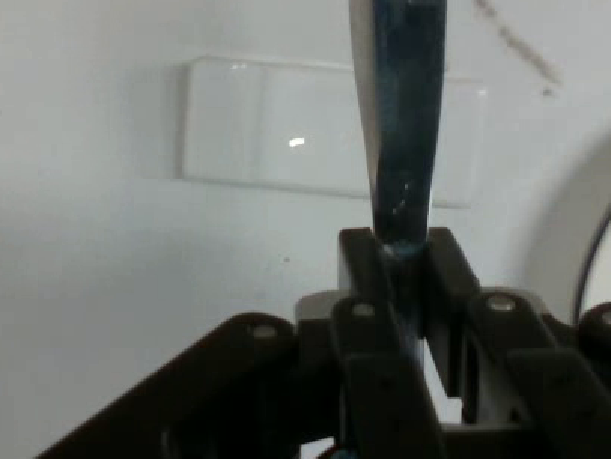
(1) what's the gap in depth from the spot at pixel (187, 447) to the spot at pixel (32, 227)
Solution: 20.6 cm
(2) How far into the scene is the spot at pixel (83, 17), counting from the camera?
Solution: 32.6 cm
(3) The spot at pixel (297, 264) and the spot at pixel (553, 336): which of them is farther from the lens?
Solution: The spot at pixel (297, 264)
(4) Estimate depth: the spot at pixel (217, 88).
Solution: 31.2 cm
(5) Please estimate how far the spot at pixel (83, 17) lies from the spot at pixel (187, 447).
Solution: 23.8 cm
(6) Could you estimate how far the spot at pixel (200, 444) is from the camera?
Solution: 12.6 cm
